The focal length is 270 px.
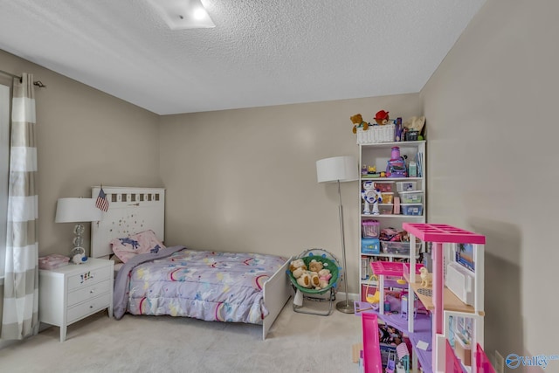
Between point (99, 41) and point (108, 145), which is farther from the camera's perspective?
point (108, 145)

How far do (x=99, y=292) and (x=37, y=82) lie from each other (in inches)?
80.8

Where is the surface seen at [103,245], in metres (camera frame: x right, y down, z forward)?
(-2.02, 0.67, 3.07)

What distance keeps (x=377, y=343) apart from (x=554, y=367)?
0.94m

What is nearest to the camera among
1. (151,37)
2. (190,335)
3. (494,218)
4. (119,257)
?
(494,218)

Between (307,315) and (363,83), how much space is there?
2.57 m

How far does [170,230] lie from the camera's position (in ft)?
13.3

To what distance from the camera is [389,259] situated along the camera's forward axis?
9.79 ft

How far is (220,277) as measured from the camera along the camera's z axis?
2670 mm

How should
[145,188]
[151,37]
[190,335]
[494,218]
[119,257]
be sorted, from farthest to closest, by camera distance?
[145,188] → [119,257] → [190,335] → [151,37] → [494,218]

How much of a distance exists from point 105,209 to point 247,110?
7.01 feet

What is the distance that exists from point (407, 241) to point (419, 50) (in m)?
1.89

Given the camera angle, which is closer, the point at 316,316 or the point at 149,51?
the point at 149,51

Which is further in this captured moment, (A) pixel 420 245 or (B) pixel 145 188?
(B) pixel 145 188

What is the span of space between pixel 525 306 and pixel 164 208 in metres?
4.05

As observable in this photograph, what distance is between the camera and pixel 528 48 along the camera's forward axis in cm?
117

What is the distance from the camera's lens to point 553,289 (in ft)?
3.39

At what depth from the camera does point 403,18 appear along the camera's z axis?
5.94 ft

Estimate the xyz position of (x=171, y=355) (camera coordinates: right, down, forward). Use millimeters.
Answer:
(-874, 1374, 2166)

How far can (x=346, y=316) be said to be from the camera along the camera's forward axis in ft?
9.37

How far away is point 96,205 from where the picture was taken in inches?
115

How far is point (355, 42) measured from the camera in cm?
210

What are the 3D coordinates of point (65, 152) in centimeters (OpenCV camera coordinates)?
(-221, -35, 275)
